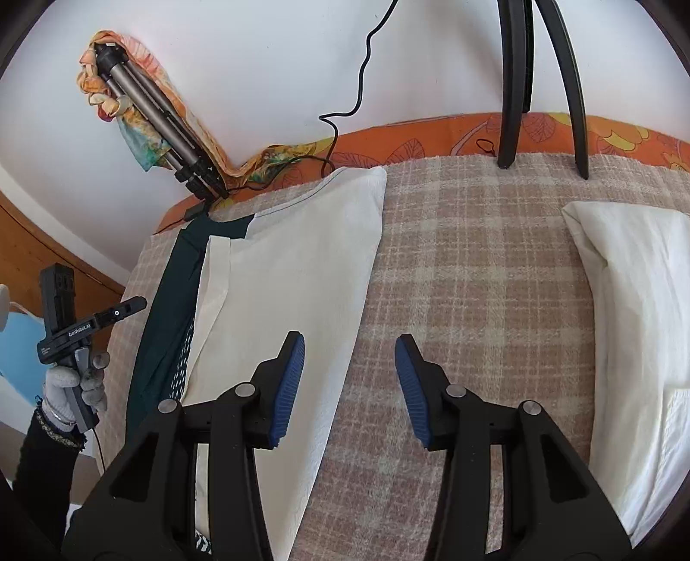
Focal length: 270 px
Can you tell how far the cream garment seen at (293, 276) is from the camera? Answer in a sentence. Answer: The depth of the cream garment seen at (293, 276) is 8.7 in.
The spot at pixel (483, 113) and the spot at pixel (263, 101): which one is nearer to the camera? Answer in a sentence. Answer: The spot at pixel (483, 113) and the spot at pixel (263, 101) differ in depth, and the closer of them is the spot at pixel (483, 113).
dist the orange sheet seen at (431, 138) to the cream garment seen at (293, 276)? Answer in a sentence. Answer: From the orange sheet seen at (431, 138) to the cream garment seen at (293, 276) it is 7.7 in.
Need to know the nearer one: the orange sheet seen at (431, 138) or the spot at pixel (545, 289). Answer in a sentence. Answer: Comparing how far the orange sheet seen at (431, 138) and the spot at pixel (545, 289) are from the camera, the nearer is the spot at pixel (545, 289).
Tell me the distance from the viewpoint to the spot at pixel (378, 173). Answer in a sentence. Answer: The spot at pixel (378, 173) has a depth from the camera of 9.1 in.
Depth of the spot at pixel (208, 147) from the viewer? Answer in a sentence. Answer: Seen from the camera, the spot at pixel (208, 147) lies at a depth of 10.6 in.
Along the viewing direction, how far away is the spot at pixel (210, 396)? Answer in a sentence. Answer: Relative to the camera, the spot at pixel (210, 396) sits at a depth of 7.7 in.
